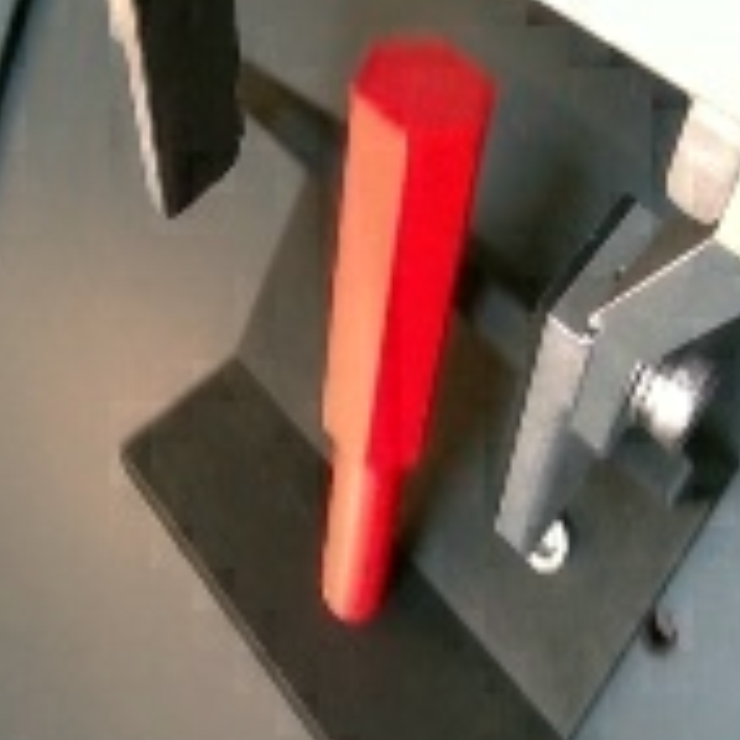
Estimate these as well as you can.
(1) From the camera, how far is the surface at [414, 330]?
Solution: 14.0 cm
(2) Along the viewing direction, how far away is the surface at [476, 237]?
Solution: 20.2 cm
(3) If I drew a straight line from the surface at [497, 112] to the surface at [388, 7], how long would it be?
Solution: 4.0 cm
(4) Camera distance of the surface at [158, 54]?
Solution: 14.7 cm
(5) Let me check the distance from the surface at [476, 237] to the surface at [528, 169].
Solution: 1.6 cm
